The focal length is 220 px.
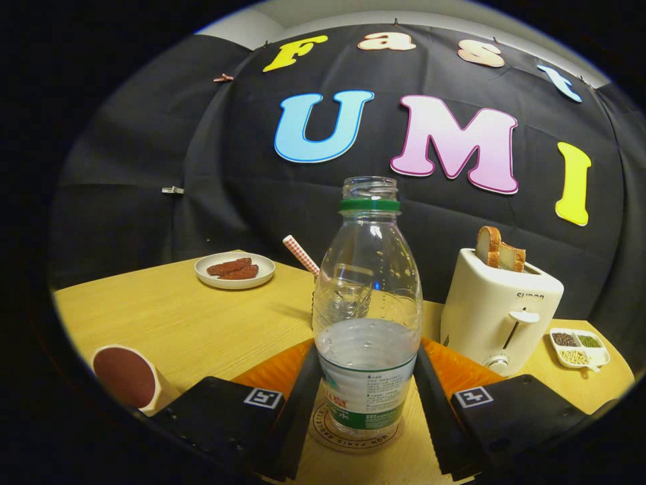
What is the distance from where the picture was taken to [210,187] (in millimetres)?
894

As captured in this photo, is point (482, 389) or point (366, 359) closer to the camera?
point (482, 389)

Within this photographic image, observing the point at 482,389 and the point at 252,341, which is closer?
the point at 482,389

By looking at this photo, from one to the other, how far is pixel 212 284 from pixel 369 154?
534 mm

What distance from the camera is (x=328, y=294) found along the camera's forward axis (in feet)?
0.346

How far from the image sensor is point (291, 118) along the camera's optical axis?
0.644 meters

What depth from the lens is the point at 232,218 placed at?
859 millimetres

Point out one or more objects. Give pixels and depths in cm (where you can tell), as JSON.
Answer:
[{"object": "bottle", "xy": [367, 310], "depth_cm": 9.6}, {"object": "round coaster", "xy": [355, 444]}, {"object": "tabletop", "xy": [189, 323], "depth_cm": 30.1}, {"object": "cup", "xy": [125, 377]}]

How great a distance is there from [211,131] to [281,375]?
1151 millimetres

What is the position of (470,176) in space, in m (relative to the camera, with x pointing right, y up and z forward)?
(0.352, 0.195, 0.433)

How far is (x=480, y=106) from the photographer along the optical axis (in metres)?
0.384

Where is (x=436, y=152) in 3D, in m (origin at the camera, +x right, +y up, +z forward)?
(0.273, 0.270, 0.464)

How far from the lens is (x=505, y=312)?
0.151 metres

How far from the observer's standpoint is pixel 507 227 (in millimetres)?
404

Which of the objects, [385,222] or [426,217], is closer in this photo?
[385,222]

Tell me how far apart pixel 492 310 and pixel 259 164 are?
79.9 cm

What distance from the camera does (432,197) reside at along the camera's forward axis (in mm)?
485

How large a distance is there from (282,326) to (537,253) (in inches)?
24.60
